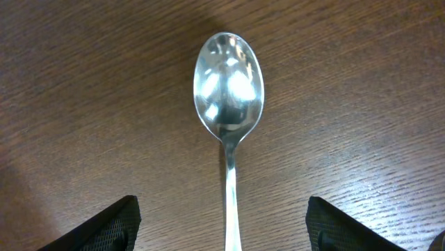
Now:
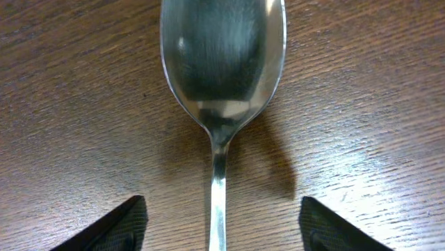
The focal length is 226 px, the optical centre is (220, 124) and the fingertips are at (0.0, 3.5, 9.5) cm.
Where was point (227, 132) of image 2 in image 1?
[234, 141]
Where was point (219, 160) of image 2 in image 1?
[230, 159]
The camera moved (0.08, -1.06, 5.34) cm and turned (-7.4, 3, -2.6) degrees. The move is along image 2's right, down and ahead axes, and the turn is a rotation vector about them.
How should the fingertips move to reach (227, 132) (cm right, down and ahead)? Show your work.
In image 1: (234, 141)
Lens distortion: small
With the camera's turn undone = (234, 141) rotated by (7.4, -3, 2.6) degrees = (222, 112)
Shift in y = 112 - 132 = -20 px
Pixels from centre = 112 - 124 = -12 px
Depth = (focal length * move down - pixels from centre * move ahead) / shift = (226 * (-1.06) - (-12) * 5.34) / (-20) = (-239.56 - (-64.08)) / (-20) = -175.48 / (-20) = 8.8 cm
Right of the camera = (x - centre x) * depth / focal length = (227 - 220) * 8.8 / 226 = 0.3 cm
Down from the camera = (y - centre y) * depth / focal length = (132 - 124) * 8.8 / 226 = 0.3 cm
Offset = (right, down, depth) - fingertips = (0.3, 0.3, 8.8) - (0.0, 3.5, 9.5) = (0.3, -3.2, -0.7) cm
Would the fingertips close on that exact spot? no
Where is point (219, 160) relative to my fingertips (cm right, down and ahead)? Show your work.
In image 1: (230, 159)
Lens distortion: small
With the camera's turn undone = (230, 159) rotated by (7.4, -3, 2.6) degrees = (217, 130)
Shift in y = 130 - 160 = -30 px
Pixels from centre = 130 - 124 = 6 px
Depth = (focal length * move down - pixels from centre * move ahead) / shift = (226 * (-1.06) - 6 * 5.34) / (-30) = (-239.56 - 32.04) / (-30) = -271.6 / (-30) = 9.1 cm
Right of the camera = (x - centre x) * depth / focal length = (219 - 220) * 9.1 / 226 = 0.0 cm
Down from the camera = (y - centre y) * depth / focal length = (160 - 124) * 9.1 / 226 = 1.4 cm
Offset = (right, down, depth) - fingertips = (0.0, 1.4, 9.1) - (0.0, 3.5, 9.5) = (0.0, -2.1, -0.4) cm
Would the fingertips close on that exact spot? no
